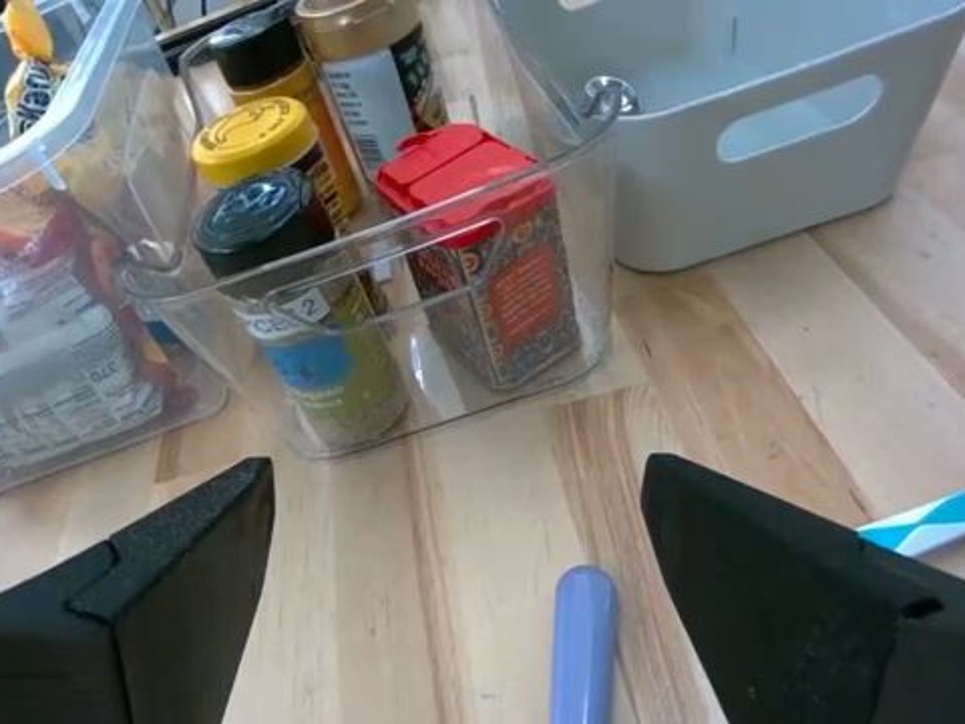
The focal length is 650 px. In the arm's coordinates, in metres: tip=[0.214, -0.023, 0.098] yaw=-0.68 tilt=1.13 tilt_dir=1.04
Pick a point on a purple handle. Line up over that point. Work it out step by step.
Purple handle: at (586, 628)
Where the gripper would land: (550, 685)
Error right in the image ~ 0.013 m
Error up in the image ~ 0.013 m
Image right, in the arm's axes = (cos(yaw), sin(yaw)) = (cos(-0.68), sin(-0.68)) = (0.778, -0.629)
Image up, in the arm's axes = (-sin(yaw), cos(yaw)) = (0.629, 0.778)
Move = error right * image right + error up * image up = 0.013 * (0.778, -0.629) + 0.013 * (0.629, 0.778) = (0.018, 0.002) m
New position = tip + move = (0.214, -0.023) + (0.018, 0.002) = (0.232, -0.021) m
Length of the move = sqrt(0.018**2 + 0.002**2) = 0.018 m
Already lined up (within 0.02 m)? 0.018 < 0.02, so yes
